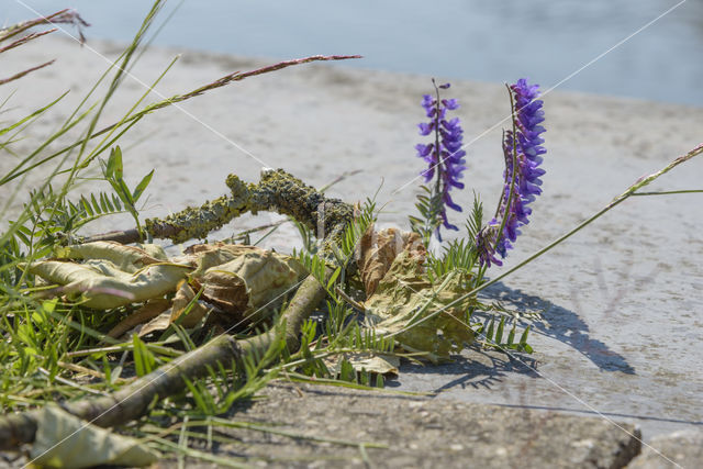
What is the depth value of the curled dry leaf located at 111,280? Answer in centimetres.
Roughly 47.8 centimetres
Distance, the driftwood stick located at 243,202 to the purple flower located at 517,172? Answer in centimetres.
Roughly 12.9 centimetres
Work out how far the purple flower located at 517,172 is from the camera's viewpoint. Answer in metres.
Roughly 0.541 metres
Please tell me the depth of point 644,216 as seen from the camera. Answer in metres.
Roughly 0.753 metres
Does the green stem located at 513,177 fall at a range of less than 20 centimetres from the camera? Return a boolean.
False
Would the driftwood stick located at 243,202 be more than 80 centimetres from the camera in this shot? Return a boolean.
False
